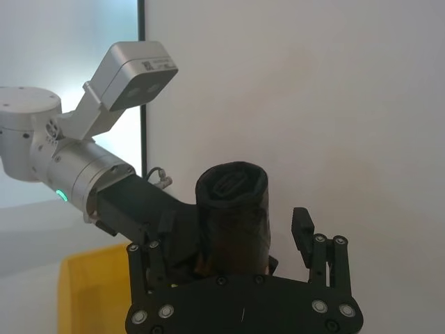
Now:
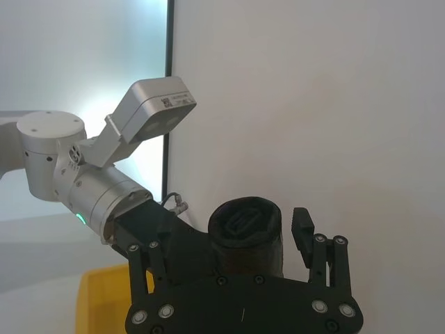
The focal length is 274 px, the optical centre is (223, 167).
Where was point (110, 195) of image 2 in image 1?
[91, 169]
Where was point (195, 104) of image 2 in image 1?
[176, 70]
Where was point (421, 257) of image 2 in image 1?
[393, 220]
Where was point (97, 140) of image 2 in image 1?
[75, 112]
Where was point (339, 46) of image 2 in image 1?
[317, 20]
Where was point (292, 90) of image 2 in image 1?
[271, 66]
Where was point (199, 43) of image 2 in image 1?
[175, 21]
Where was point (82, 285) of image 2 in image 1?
[63, 270]
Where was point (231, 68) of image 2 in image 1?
[209, 46]
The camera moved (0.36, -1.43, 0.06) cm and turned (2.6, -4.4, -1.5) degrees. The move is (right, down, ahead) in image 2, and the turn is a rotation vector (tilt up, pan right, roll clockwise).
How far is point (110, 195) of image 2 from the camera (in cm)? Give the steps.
In image 1: (91, 169)
Lens distortion: small
With the camera's turn undone = (91, 169) rotated by (-2.6, 4.4, 1.5) degrees = (116, 178)
Parallax in y = 178 - 195 = -17 px
Pixels from centre = 178 - 167 = 11 px
Depth = (focal length * move down - pixels from centre * move ahead) / parallax = (274 * (-1.43) - 11 * 0.06) / (-17) = (-391.82 - 0.66) / (-17) = -392.48 / (-17) = 23.1 cm
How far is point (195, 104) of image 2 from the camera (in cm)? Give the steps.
In image 1: (176, 70)
Lens distortion: small
With the camera's turn undone = (176, 70) rotated by (-2.6, 4.4, 1.5) degrees = (200, 84)
Parallax in y = 84 - 104 = -20 px
Pixels from centre = 84 - 167 = -83 px
Depth = (focal length * move down - pixels from centre * move ahead) / parallax = (274 * (-1.43) - (-83) * 0.06) / (-20) = (-391.82 - (-4.98)) / (-20) = -386.84 / (-20) = 19.3 cm
